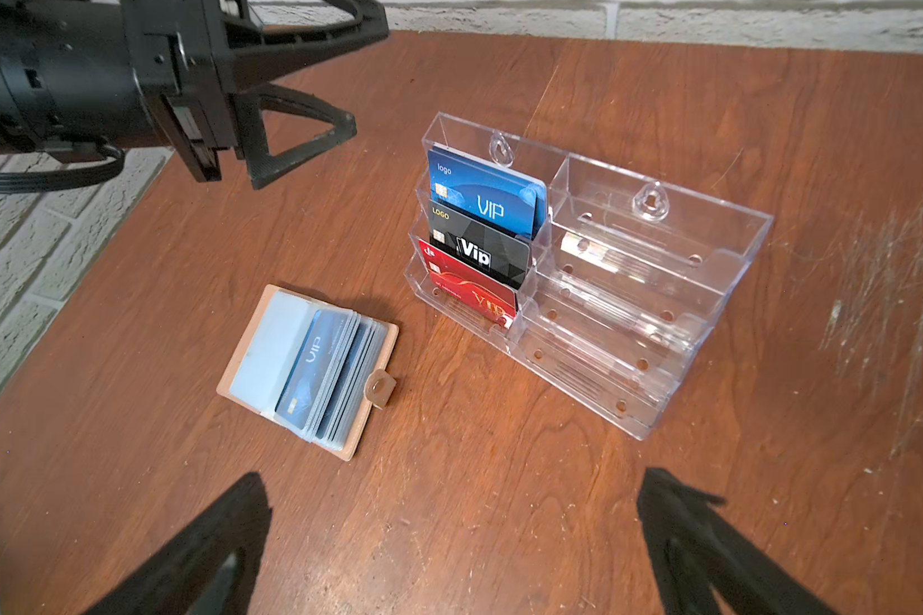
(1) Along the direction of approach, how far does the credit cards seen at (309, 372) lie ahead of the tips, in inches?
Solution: Around 7.1 inches.
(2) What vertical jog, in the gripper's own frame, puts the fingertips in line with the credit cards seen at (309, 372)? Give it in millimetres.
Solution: Down 113 millimetres.
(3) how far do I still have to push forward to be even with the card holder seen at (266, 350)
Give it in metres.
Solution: Around 0.217 metres.
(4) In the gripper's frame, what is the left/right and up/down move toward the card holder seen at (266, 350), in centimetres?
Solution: Left 17.5 centimetres and down 12.1 centimetres.
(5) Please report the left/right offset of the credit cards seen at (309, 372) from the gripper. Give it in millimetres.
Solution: Left 121 millimetres.
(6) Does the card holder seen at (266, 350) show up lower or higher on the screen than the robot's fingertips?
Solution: Higher.
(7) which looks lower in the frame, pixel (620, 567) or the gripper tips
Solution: Pixel (620, 567).
